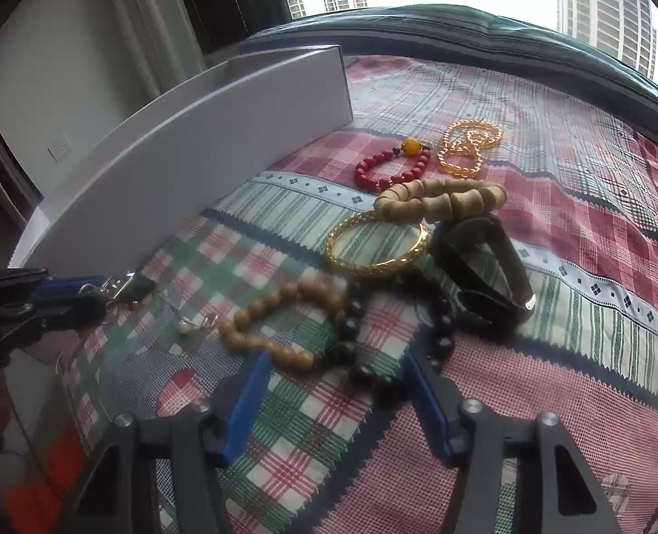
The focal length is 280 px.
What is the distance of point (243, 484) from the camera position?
0.345ft

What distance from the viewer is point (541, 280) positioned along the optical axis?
13.5 cm

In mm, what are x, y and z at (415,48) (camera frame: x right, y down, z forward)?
(167, -433, 401)

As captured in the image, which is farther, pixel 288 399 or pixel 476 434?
pixel 288 399

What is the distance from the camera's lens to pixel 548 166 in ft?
0.625

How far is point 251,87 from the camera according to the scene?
0.666 ft

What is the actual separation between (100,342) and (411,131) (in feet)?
1.198

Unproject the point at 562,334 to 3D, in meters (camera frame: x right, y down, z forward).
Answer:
(0.132, 0.037, 0.113)

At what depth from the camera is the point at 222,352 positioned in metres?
0.156

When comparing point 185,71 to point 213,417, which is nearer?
point 213,417

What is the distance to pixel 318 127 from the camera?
0.276 m

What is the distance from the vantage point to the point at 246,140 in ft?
0.770

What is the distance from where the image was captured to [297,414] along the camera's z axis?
4.96 inches

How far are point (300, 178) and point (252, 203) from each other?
48mm

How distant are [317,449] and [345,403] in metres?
0.028

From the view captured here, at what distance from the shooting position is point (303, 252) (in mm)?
189

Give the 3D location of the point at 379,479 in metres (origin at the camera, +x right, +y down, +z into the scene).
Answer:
(0.022, 0.097, 0.098)

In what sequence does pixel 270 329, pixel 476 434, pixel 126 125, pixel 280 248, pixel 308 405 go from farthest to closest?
pixel 126 125, pixel 280 248, pixel 270 329, pixel 308 405, pixel 476 434

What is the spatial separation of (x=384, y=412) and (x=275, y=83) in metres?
0.269

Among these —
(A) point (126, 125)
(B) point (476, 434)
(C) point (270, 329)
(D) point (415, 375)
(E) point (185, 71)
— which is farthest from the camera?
(E) point (185, 71)

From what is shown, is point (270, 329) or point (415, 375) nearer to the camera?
point (415, 375)

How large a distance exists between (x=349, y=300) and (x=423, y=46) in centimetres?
53.9

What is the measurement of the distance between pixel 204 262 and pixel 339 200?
0.385 ft
